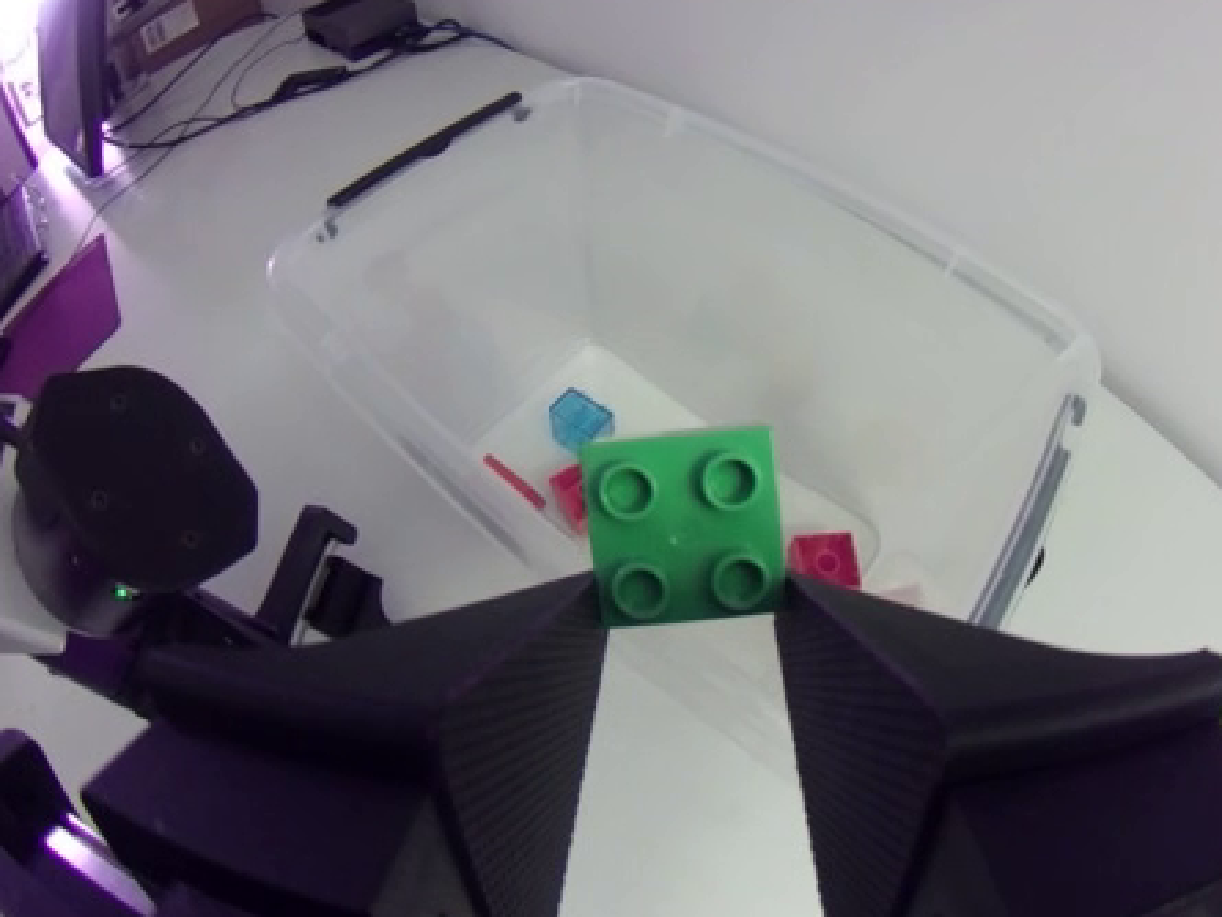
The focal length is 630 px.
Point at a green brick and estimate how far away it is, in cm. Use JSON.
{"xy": [687, 520], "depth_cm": 10.2}
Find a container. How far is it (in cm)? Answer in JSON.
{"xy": [948, 248], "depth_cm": 22.3}
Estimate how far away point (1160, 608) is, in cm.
32.3
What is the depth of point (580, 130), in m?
0.293
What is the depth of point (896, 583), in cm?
32.9
